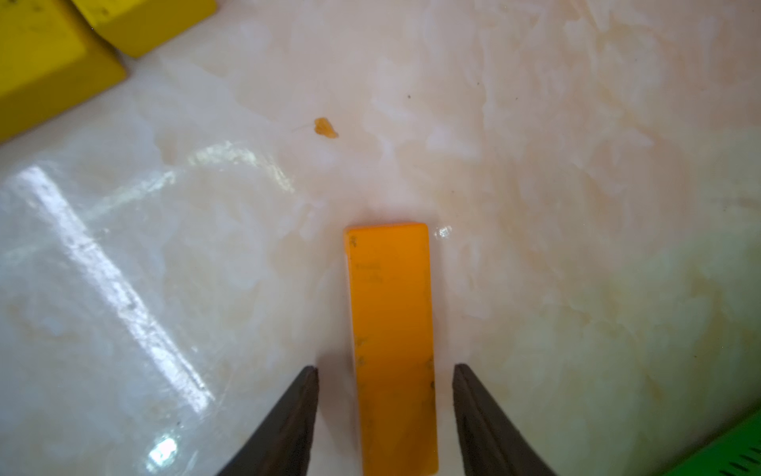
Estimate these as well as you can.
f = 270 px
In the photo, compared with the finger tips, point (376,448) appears lower.
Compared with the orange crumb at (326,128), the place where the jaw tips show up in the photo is lower.
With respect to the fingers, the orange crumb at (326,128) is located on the left.
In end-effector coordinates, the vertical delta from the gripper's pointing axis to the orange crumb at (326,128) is 7.7 centimetres up.
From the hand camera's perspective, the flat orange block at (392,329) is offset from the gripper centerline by 1.9 centimetres up.
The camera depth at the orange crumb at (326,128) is 9.6 centimetres.
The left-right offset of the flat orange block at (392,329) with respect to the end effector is 0.4 centimetres to the right.
